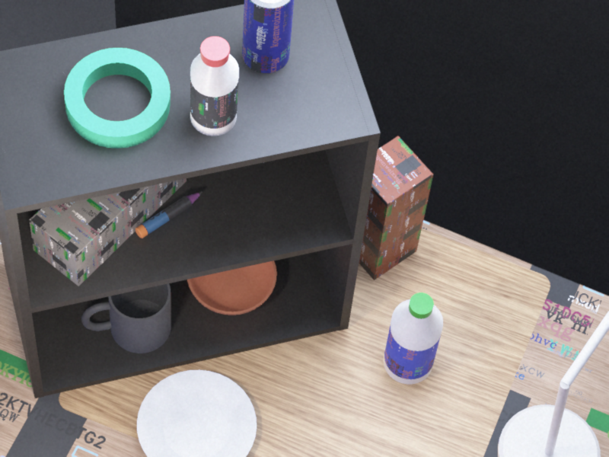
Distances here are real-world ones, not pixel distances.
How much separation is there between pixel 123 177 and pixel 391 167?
468 mm

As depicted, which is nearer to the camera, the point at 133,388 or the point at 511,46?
the point at 133,388

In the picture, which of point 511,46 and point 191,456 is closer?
point 191,456

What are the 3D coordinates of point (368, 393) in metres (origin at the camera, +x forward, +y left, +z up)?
(2.588, -0.082, -0.213)

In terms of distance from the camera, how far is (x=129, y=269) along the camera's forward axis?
2.374 meters

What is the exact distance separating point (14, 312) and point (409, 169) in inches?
21.75

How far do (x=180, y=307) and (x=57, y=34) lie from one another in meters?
1.217

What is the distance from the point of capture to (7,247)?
2.345m

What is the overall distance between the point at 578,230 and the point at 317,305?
0.711 metres

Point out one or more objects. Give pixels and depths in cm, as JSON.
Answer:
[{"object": "plate", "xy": [196, 417], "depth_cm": 255.5}, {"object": "bottle", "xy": [412, 340], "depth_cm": 249.2}]

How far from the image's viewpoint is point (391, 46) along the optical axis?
2.995 meters

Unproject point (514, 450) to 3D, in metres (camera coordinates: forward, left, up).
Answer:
(2.542, -0.267, -0.281)

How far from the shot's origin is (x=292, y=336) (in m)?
2.609

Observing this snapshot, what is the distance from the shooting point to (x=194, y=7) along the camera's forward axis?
313.6 cm

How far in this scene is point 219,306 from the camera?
261.5cm

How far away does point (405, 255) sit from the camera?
267.4cm

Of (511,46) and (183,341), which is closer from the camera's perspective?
(183,341)

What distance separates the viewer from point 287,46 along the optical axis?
7.221 feet
